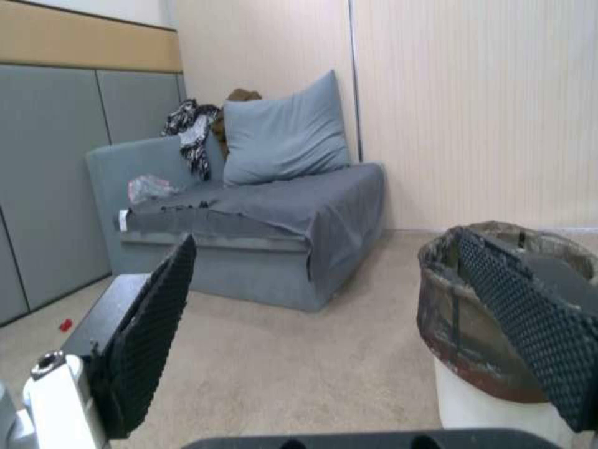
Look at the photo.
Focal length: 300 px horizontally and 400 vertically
lens-to-bin at pixel (479, 349) distance (cm): 42
more remote of point (316, 345) and point (45, 63): point (45, 63)
front-most of point (494, 131), point (276, 109): point (494, 131)
depth at point (141, 55) (cm): 196
measured distance point (141, 55) to the bin at pixel (479, 349) (cm): 223
farther of point (456, 362) and point (397, 136): point (397, 136)
3D dist point (45, 63) to point (456, 362) (cm): 205
